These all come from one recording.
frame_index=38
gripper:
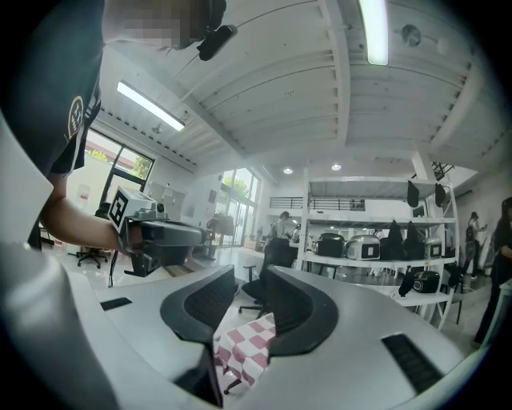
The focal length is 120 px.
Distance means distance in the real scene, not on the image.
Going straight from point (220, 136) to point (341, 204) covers 6.84m.
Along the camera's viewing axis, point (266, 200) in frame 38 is 7.63m out.
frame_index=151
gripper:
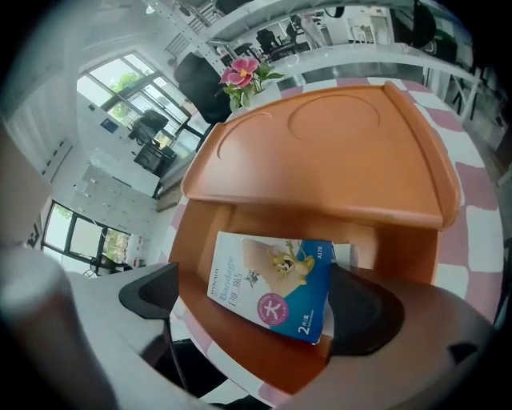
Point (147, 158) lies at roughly 2.31m from the camera.
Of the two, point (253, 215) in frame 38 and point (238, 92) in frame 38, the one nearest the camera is point (238, 92) in frame 38.
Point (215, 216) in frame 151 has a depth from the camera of 0.18m.
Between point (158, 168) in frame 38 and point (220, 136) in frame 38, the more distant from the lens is point (158, 168) in frame 38.
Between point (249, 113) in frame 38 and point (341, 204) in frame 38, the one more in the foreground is point (249, 113) in frame 38.
